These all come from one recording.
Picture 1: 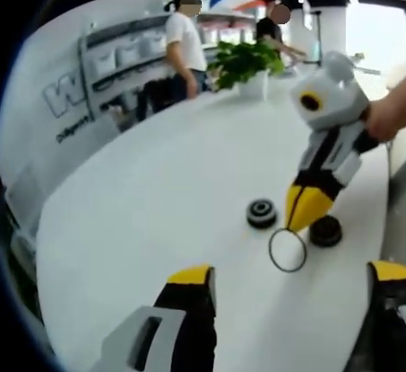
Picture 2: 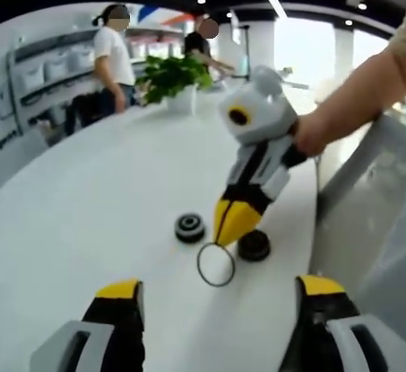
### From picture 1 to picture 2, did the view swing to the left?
no

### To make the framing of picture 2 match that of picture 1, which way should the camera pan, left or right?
left

